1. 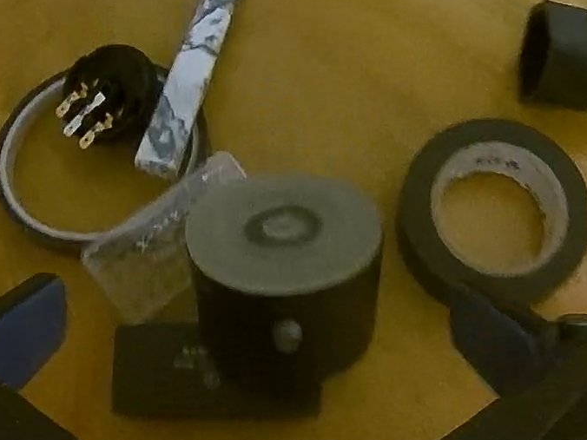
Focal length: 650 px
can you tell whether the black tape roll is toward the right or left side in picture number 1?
Right
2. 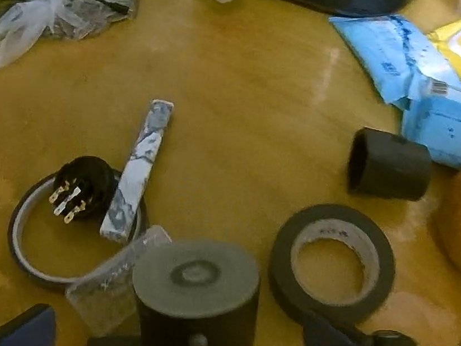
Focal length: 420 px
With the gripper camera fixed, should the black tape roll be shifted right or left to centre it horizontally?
Left
